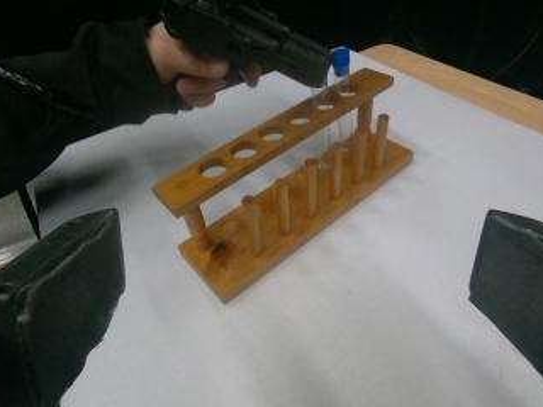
Operator: 800 millimeters — is point column 372, row 36 closer than that to the camera?
A. No
B. Yes
Robot: A
Operator: 200 millimeters — is point column 380, row 172 closer than that to the camera?
A. No
B. Yes
Robot: A
Operator: 150 millimeters — is point column 126, row 51 closer than that to the camera?
A. No
B. Yes
Robot: A
